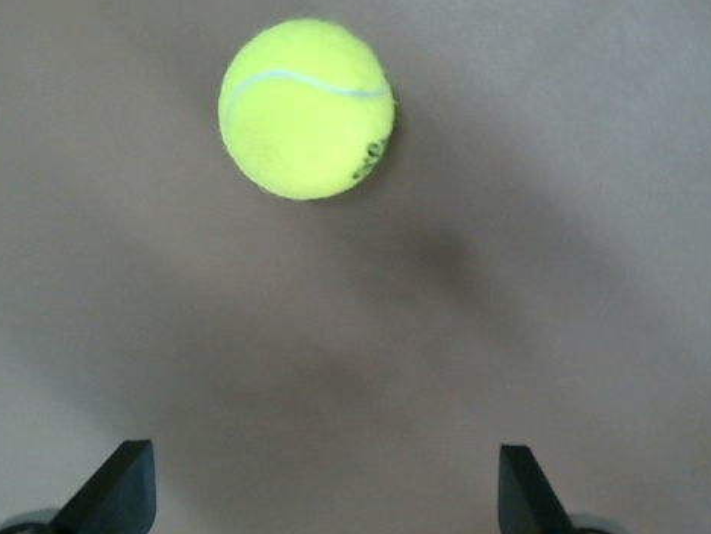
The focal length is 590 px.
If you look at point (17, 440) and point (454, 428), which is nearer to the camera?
point (454, 428)

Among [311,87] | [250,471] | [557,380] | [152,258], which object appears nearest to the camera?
[311,87]

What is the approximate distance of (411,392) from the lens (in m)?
0.293

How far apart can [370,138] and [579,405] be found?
0.167 meters

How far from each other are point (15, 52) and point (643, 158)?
11.37 inches

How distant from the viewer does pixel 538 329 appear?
0.270 meters

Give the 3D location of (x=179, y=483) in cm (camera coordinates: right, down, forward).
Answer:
(-10.0, 12.3, 34.1)

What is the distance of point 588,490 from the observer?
0.956 ft

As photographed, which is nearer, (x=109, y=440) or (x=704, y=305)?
(x=704, y=305)

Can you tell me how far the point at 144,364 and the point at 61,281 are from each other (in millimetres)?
62

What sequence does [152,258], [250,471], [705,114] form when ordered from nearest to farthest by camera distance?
1. [705,114]
2. [152,258]
3. [250,471]

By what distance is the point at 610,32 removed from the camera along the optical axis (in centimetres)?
22.4

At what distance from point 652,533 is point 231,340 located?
9.17 inches

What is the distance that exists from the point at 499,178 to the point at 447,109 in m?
0.037

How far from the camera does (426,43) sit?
0.785ft

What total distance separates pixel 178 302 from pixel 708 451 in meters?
0.267

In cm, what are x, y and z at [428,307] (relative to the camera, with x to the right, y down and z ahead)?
(3.4, 1.9, 27.7)

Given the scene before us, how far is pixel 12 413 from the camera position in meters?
0.350

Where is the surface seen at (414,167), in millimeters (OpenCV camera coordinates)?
(26, -44, 257)

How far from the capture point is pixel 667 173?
0.777 feet

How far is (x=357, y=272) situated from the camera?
0.278 metres

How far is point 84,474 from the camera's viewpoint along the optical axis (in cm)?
35.4
